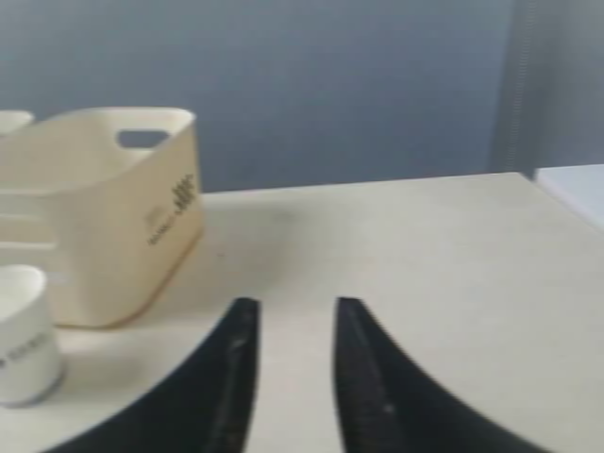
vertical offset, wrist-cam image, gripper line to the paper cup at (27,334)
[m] 0.136 down
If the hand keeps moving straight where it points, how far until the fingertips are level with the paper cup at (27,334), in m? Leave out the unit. 0.190
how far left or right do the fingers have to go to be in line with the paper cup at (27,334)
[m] 0.197 to the left
